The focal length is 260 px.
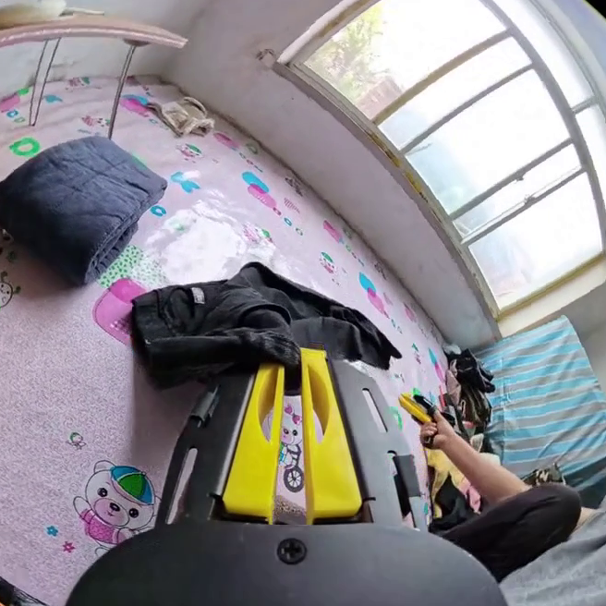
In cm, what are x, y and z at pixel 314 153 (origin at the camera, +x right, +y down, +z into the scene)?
(7.4, -82.7, 133.5)

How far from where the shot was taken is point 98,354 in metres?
0.306

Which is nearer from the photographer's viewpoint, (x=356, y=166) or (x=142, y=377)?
(x=142, y=377)

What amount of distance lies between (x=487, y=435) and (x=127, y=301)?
1.923 meters

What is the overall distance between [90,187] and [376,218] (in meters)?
1.450

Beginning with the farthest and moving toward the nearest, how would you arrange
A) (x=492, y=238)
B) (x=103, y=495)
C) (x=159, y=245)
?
(x=492, y=238), (x=159, y=245), (x=103, y=495)

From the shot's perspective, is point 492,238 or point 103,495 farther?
point 492,238

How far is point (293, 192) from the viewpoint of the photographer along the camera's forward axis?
124.3 centimetres

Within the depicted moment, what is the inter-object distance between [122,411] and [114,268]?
263 mm

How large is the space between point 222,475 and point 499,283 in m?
2.398

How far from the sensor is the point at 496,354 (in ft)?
5.619

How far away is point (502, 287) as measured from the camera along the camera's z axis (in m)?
1.818

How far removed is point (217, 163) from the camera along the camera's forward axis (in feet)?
2.964

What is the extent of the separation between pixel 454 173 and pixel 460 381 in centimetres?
128.2

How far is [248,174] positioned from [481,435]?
1.802 m

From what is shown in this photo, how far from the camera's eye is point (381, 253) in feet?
5.386

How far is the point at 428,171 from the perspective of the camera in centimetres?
145.8

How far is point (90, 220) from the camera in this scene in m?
0.298

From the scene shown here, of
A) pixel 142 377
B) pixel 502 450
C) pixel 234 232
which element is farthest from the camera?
pixel 502 450

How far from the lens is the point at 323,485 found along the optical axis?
5.8cm

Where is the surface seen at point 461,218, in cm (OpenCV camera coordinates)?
(109.1, -62.2, 160.1)

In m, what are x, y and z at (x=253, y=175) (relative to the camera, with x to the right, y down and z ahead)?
(-0.200, -0.555, 1.049)

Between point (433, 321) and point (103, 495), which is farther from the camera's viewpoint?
point (433, 321)
